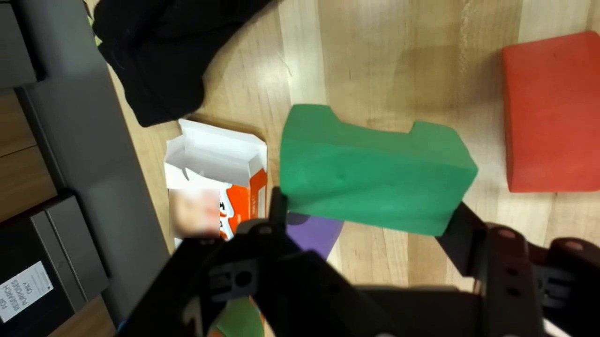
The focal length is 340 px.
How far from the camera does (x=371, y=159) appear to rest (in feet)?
0.434

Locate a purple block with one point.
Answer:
[316, 234]

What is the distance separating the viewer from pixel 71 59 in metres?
1.776

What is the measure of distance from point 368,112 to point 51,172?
8.275 feet

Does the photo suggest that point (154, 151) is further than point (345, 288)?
Yes

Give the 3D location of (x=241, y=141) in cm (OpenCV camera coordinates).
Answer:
(-4.6, -2.1, 26.9)

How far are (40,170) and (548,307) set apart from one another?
2.583 meters

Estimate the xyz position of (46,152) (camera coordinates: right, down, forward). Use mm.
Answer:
(-1569, -100, 2126)

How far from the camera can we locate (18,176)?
1.977 metres

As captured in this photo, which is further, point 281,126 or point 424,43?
point 281,126

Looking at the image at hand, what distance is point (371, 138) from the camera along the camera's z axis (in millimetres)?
140

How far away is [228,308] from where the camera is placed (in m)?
0.282

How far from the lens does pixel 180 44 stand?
0.737 feet

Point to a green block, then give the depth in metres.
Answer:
(375, 179), 0.136 metres

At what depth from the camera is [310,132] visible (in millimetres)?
140

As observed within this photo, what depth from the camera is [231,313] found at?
0.279m

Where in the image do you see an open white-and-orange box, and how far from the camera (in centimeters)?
[216, 164], 27.4 centimeters

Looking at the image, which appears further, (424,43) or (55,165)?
(55,165)

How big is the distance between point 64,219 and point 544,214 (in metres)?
2.595

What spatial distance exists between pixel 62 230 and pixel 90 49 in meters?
1.192
